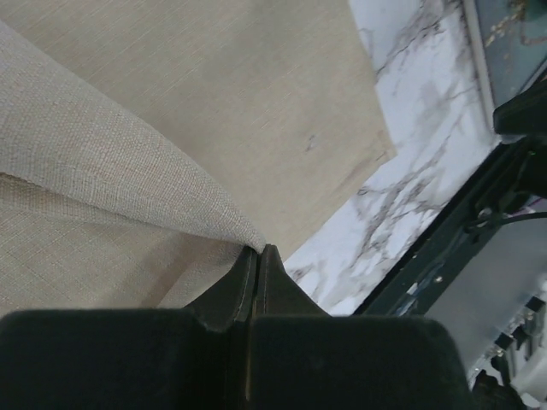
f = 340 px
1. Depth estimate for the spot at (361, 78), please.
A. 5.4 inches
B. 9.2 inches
B
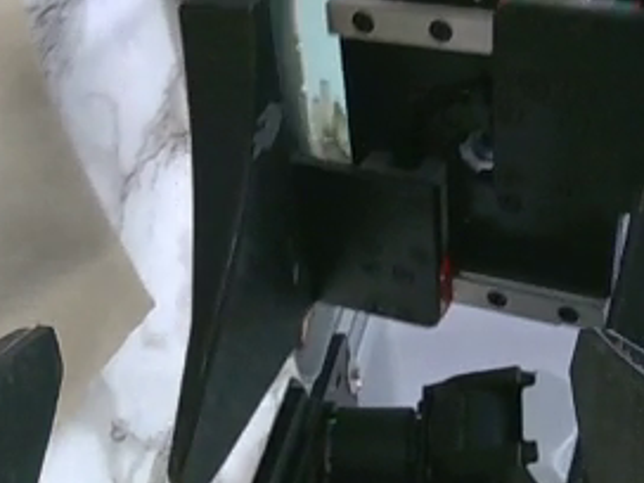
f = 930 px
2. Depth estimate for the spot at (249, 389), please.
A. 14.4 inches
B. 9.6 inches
B
